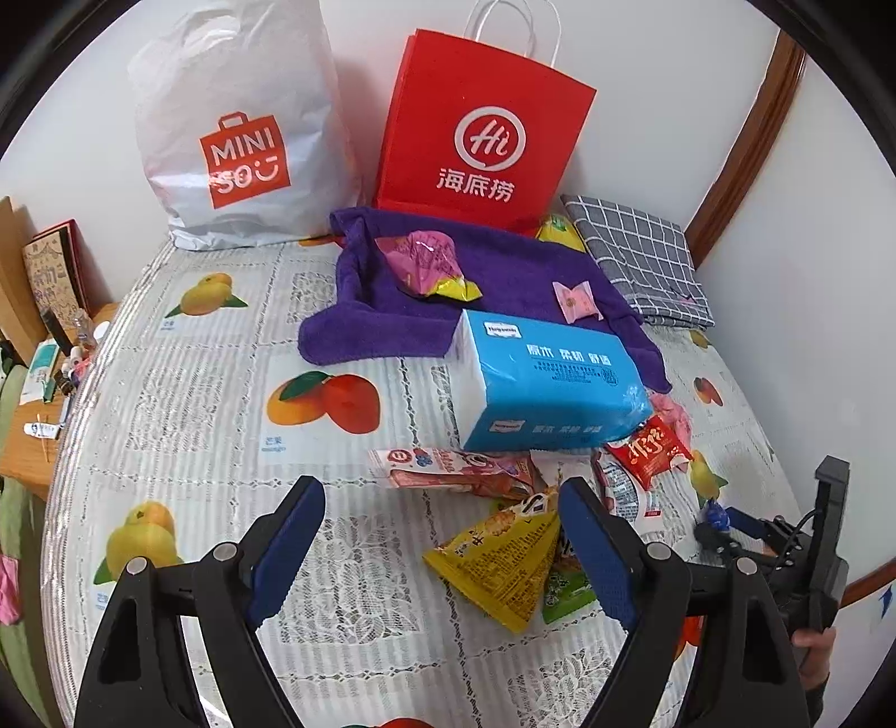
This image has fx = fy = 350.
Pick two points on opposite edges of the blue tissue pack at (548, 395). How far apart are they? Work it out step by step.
Physical span ≈ 9.9 cm
Edge pixels: (547, 322), (550, 449)
Span in pixels = √((550 - 547)² + (449 - 322)²) = 127 px
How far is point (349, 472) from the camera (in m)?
0.21
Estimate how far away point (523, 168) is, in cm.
35.2
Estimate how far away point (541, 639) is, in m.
0.17
